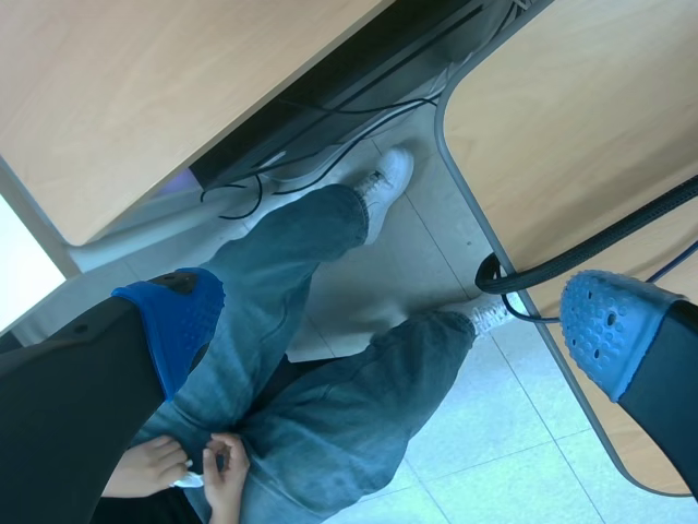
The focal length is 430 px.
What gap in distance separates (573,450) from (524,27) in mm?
1270

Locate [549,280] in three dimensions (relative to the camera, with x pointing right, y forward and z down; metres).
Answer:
(0.170, 0.369, 0.008)

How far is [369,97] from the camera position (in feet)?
2.248

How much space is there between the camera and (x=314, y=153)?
109.1cm

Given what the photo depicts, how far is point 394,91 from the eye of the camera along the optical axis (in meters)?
0.803

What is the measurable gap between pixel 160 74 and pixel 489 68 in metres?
0.313

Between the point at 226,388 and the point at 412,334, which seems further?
the point at 412,334

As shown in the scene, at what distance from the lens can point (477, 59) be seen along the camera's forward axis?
343 millimetres

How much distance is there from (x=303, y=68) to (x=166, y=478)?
0.678 metres

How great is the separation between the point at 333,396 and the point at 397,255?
0.509 meters

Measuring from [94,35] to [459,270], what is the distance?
96.5 cm

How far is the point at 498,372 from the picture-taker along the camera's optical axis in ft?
3.997

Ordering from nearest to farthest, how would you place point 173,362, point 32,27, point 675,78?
point 173,362 → point 675,78 → point 32,27

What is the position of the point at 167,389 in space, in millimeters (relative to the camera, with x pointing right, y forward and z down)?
(-41, 95, 27)

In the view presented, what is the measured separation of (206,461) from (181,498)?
157mm

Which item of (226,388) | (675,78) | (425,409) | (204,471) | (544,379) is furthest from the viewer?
(544,379)

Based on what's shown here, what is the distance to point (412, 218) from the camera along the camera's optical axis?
115.8 cm

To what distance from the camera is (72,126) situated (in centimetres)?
46.2

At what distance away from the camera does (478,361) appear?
122.3cm

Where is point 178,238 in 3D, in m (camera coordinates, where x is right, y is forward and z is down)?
(-0.538, 1.324, -0.098)

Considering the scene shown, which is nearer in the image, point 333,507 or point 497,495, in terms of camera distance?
point 333,507

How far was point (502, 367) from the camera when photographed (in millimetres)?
1211

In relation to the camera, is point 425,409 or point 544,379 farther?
point 544,379
